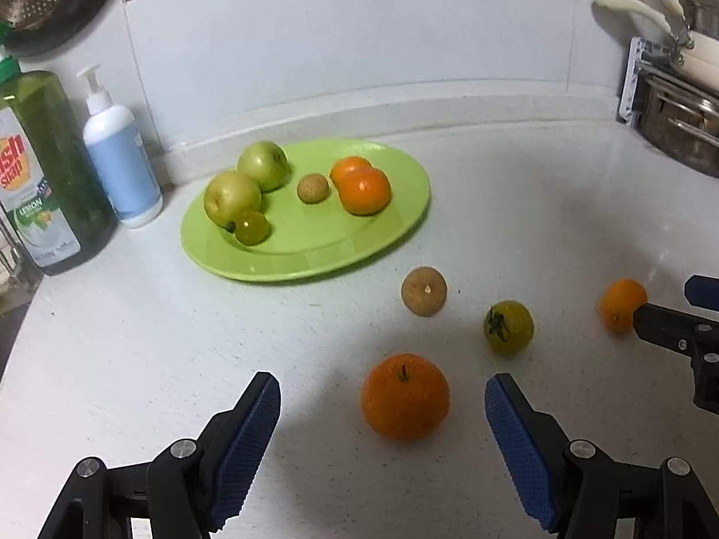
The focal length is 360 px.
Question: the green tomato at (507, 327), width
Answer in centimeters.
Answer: 2.8 centimeters.

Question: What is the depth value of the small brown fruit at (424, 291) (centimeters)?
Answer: 20.5 centimeters.

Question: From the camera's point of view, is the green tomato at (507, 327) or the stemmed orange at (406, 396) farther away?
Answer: The green tomato.

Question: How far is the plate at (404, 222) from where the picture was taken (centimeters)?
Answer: 25.8 centimeters.

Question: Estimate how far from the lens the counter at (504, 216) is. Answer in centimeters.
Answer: 29.1 centimeters.

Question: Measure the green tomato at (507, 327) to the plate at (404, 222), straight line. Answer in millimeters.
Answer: 115 millimeters.

